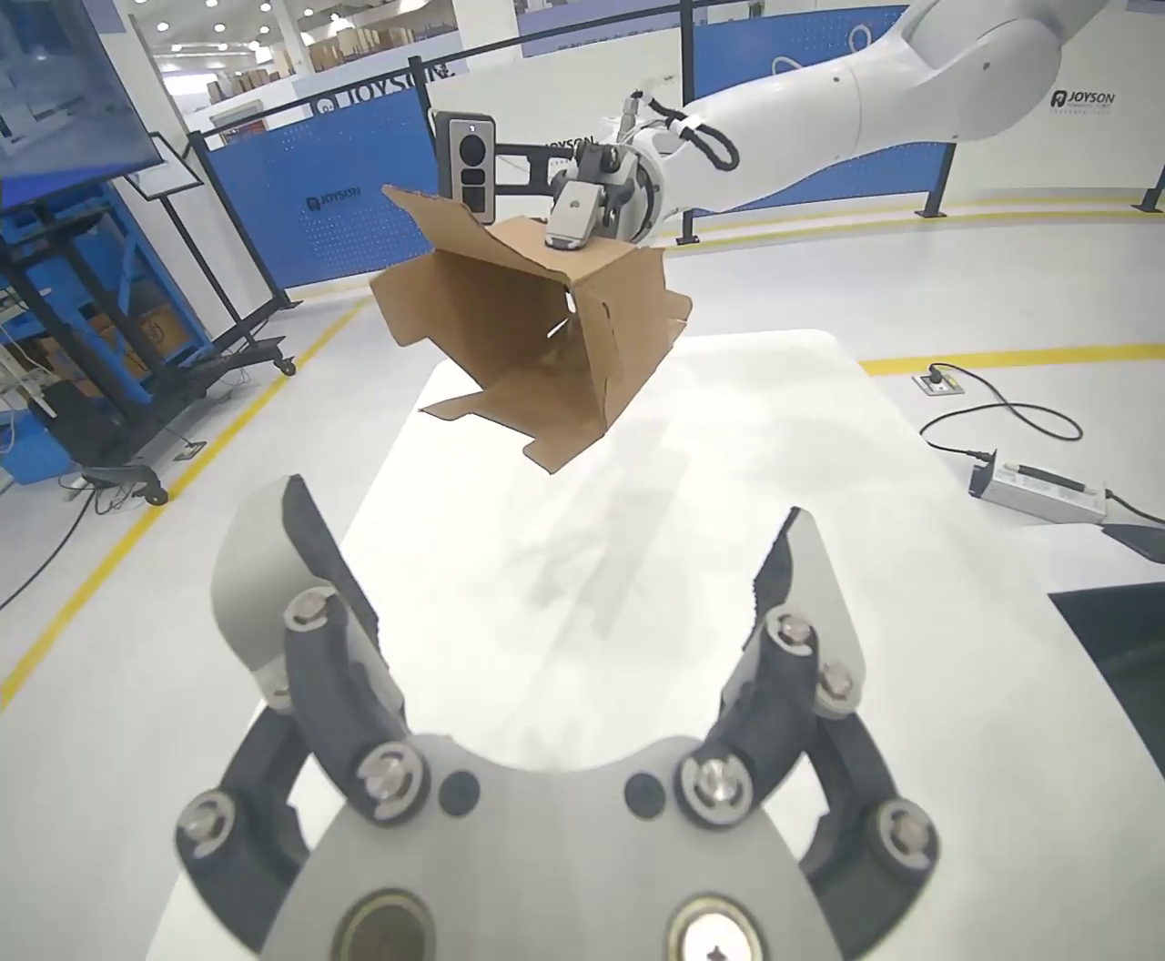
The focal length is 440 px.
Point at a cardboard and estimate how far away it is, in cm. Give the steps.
Position in the image: (556, 371)
Edges: (379, 307), (653, 372)
Size in pixels = √((653 − 379)² + (372 − 307)²) = 282 px
Physical size ≈ 15.6 cm
Depth = focal length × physical size ÷ size in pixels = 440 × 15.6 ÷ 282 = 24.3 cm
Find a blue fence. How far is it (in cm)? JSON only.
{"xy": [738, 51], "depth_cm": 205.7}
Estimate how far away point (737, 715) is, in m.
0.066
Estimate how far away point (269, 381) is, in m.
2.289
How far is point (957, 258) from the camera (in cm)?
201.7
